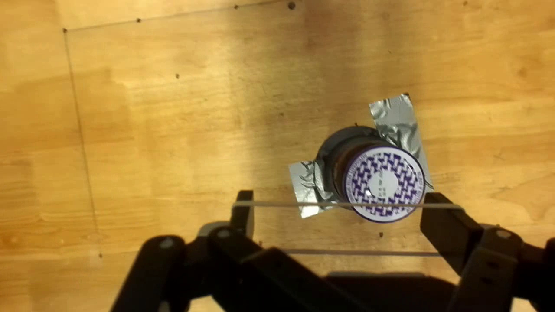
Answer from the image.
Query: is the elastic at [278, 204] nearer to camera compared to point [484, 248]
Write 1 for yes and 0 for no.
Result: 0
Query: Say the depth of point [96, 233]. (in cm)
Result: ~43.8cm
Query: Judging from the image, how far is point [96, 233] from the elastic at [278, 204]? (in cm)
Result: ~25.6cm
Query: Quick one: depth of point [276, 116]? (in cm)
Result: ~39.9cm
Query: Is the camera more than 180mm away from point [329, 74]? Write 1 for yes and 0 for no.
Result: 1
